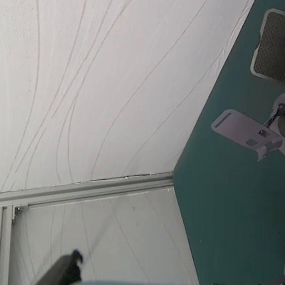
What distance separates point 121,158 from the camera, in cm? Approximately 85.2 cm.
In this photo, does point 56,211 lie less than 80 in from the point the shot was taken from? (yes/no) Yes.
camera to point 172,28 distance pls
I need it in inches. Approximately 21.6 in.
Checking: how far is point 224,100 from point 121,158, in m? Approximately 0.317 m.
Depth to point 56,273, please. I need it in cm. Approximately 9.4 cm.
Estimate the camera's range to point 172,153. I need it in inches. Approximately 34.8 in.
